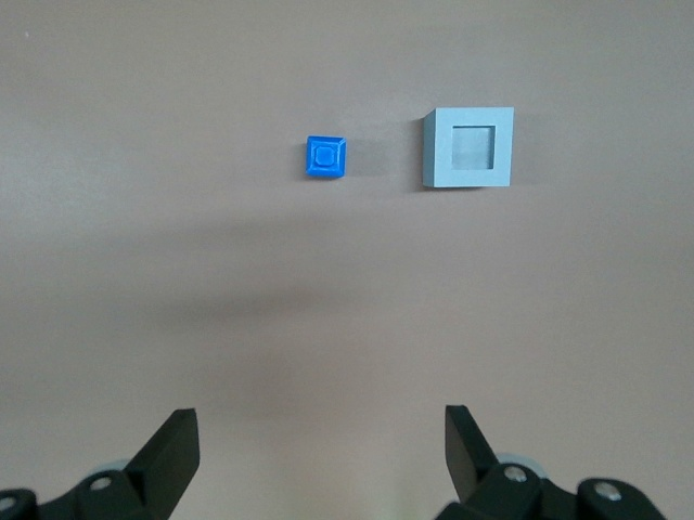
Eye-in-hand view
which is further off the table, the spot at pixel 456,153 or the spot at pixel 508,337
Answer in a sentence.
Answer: It's the spot at pixel 456,153.
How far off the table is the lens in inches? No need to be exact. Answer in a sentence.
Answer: The camera is at 23 inches.
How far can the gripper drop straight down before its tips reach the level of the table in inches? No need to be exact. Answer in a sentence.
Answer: The drop is 17 inches.
